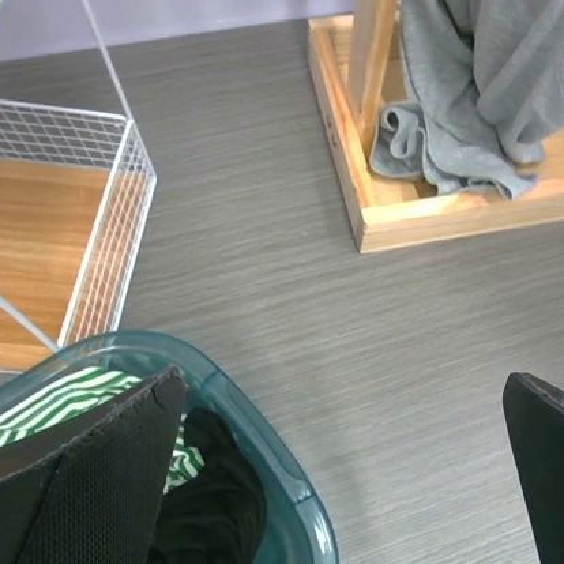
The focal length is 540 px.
Operator question: is the grey garment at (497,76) to the gripper's left in this view? -> Nope.
Robot self-check: advance 14 cm in gripper direction; still short of the grey garment? -> Yep.
